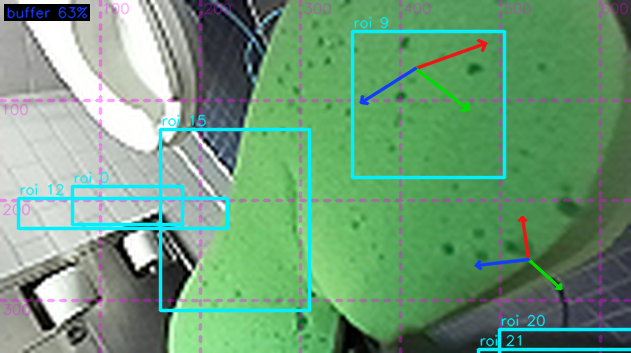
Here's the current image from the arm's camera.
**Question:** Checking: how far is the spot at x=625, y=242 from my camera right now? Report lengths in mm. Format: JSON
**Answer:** {"answer_mm": 618}

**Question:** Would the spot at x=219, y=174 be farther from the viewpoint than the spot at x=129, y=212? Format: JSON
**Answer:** {"answer": true}

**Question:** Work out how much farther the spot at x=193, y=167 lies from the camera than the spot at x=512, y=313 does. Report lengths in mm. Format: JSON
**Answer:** {"answer_mm": 374}

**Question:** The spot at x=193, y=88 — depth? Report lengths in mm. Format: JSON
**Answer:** {"answer_mm": 602}

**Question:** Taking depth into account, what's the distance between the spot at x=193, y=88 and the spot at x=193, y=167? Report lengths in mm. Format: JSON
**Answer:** {"answer_mm": 604}

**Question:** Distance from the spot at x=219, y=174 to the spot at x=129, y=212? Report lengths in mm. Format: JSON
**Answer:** {"answer_mm": 314}

